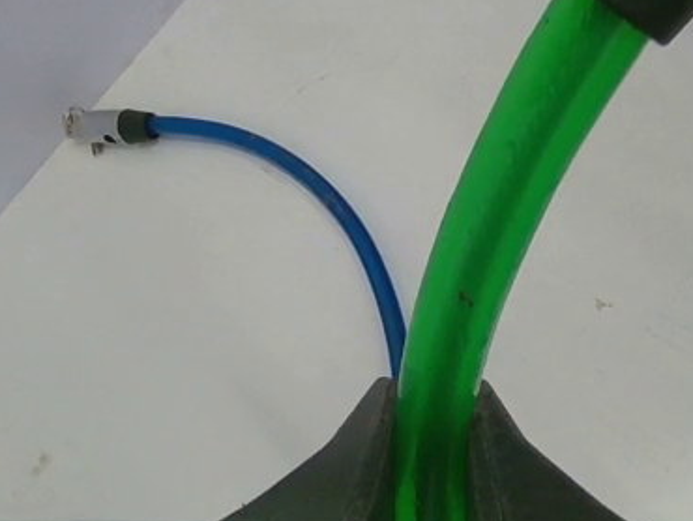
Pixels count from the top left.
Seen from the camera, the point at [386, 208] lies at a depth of 43.7 centimeters.
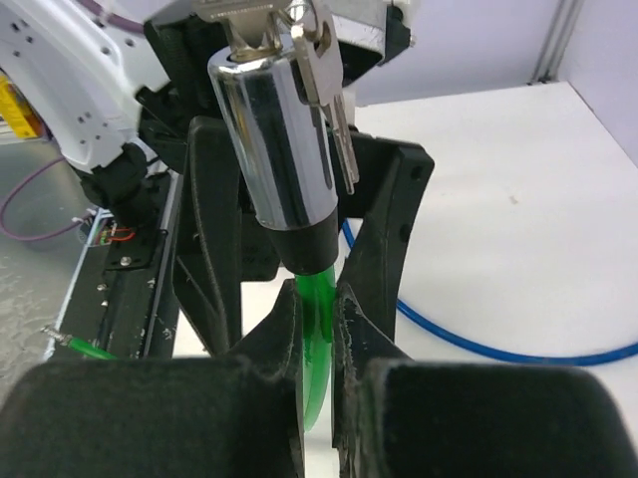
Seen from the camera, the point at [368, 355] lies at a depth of 8.0 centimeters.
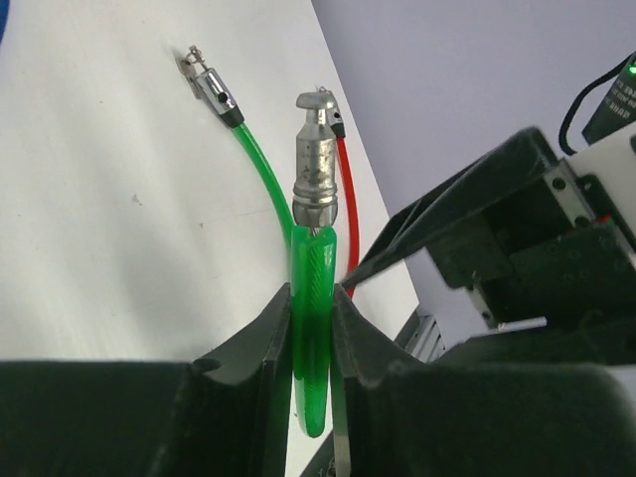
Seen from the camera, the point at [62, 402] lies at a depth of 3.2 centimeters.
